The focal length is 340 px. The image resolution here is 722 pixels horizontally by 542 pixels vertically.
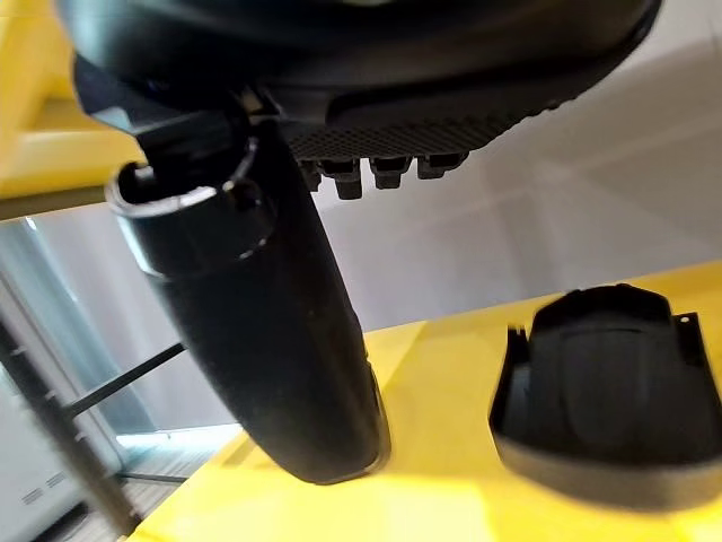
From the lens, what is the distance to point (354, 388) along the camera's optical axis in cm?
8.1

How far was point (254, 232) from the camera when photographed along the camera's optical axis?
0.186ft

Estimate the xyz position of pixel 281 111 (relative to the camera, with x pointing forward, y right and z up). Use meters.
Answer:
(0.054, -0.012, 0.027)

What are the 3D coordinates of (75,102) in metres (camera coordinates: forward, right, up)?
(0.186, -0.155, 0.097)

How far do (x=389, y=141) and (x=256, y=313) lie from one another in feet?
0.146

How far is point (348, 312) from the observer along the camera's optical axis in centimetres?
7.7

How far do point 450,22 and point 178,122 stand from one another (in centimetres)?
4.0

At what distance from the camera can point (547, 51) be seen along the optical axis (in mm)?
48

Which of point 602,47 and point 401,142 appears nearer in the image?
point 602,47

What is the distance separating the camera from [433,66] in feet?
0.158

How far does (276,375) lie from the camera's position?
6.9cm

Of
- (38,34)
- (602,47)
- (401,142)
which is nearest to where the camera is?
(602,47)

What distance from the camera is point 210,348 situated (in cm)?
6.4

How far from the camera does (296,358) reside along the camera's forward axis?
0.225ft

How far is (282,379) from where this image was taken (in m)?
0.070

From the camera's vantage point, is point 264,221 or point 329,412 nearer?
point 264,221

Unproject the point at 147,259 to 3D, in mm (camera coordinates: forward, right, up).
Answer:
(56, -34, 3)

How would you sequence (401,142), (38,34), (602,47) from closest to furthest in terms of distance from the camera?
(602,47) → (401,142) → (38,34)

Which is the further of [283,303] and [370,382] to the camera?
[370,382]

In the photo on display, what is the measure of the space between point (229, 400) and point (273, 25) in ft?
0.216

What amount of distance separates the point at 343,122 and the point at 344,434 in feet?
0.230

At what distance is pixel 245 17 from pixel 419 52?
23mm

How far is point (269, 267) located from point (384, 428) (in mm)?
62
